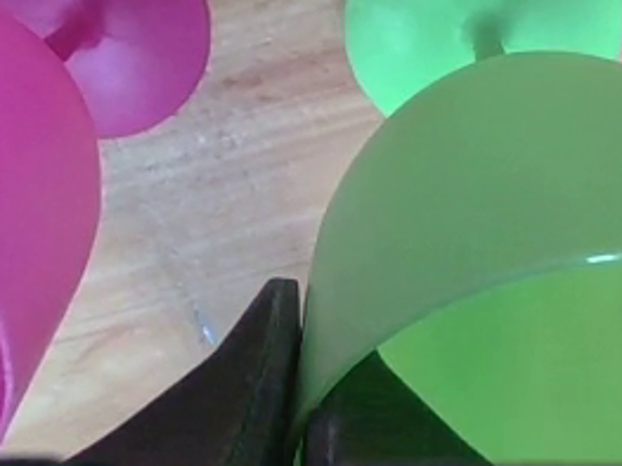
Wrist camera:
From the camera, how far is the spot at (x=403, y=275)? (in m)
0.103 m
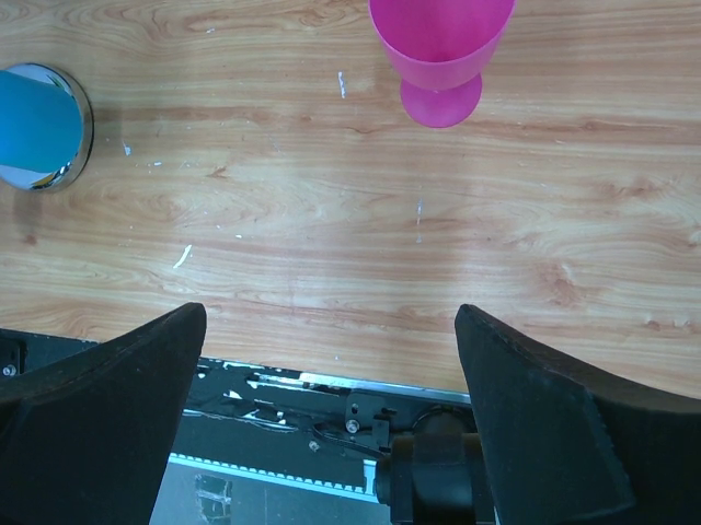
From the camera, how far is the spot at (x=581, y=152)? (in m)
0.377 m
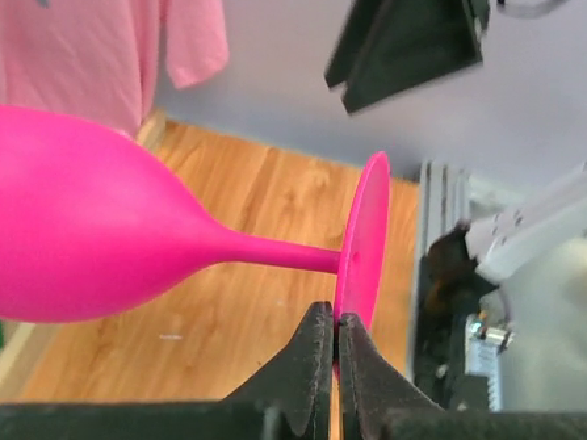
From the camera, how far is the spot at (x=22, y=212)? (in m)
0.172 m
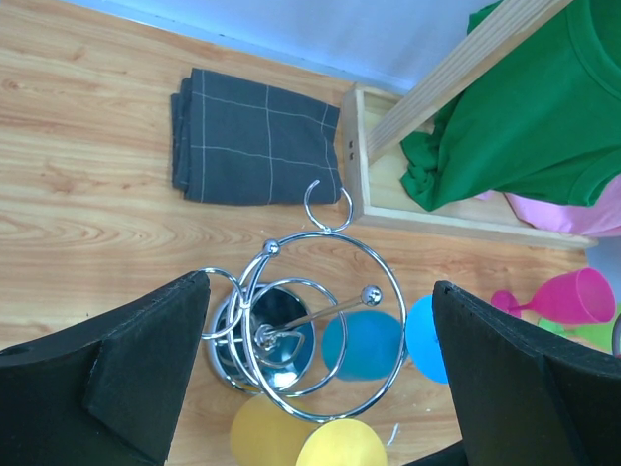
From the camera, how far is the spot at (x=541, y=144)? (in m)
0.500 m
